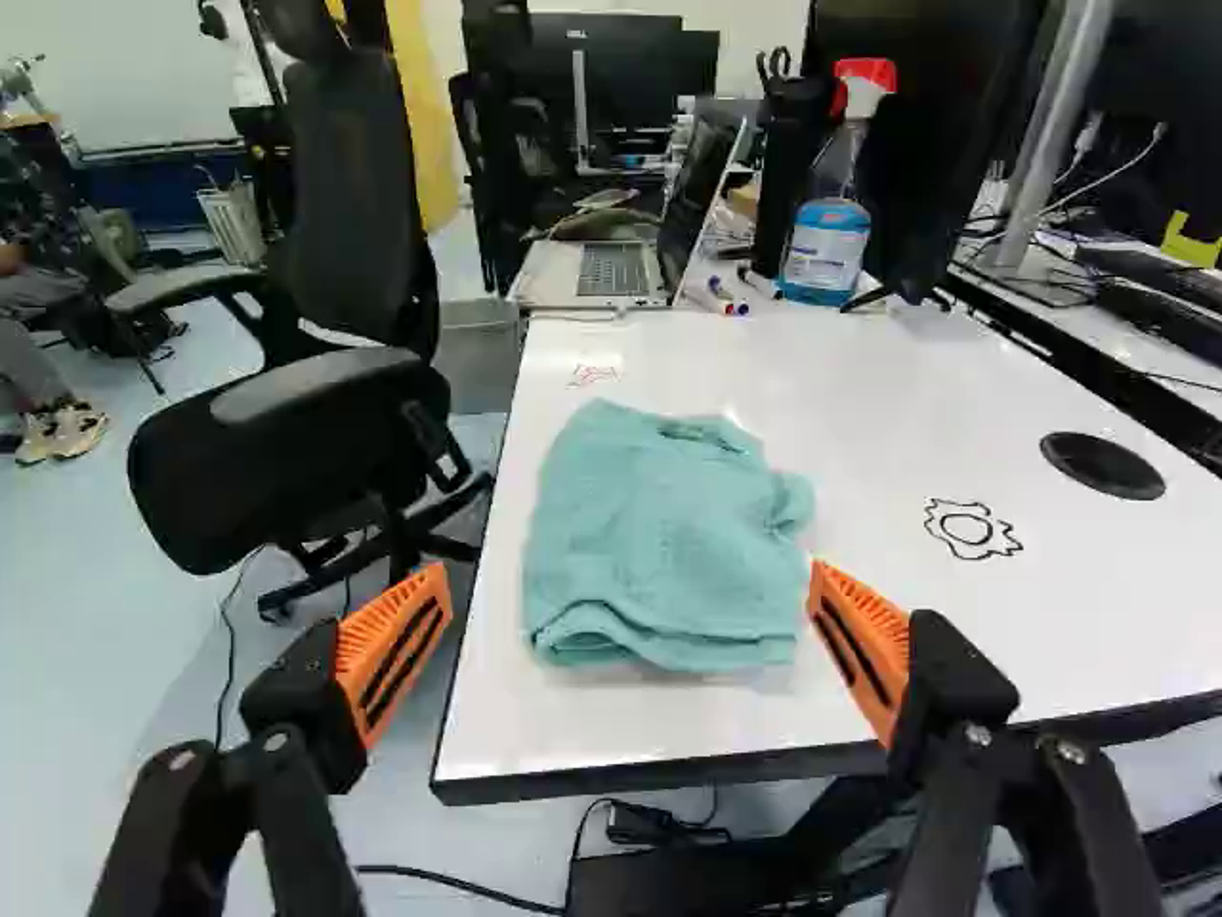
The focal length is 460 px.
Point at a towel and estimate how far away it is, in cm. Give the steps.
Pixel: (671, 543)
Edges: (527, 525), (802, 559)
Size in the image = √((802 − 527)² + (559 − 525)²) = 277 px
True size ≈ 16.9 cm
Distance from the camera = focal length × true size / size in the image = 460 × 16.9 / 277 = 28.1 cm
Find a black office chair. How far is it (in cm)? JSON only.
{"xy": [287, 447], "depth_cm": 72.1}
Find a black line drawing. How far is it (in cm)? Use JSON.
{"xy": [970, 532], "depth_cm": 31.4}
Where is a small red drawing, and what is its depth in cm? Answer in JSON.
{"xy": [594, 373], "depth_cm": 47.8}
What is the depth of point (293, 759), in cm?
9.9
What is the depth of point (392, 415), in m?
0.715
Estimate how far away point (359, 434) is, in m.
0.727
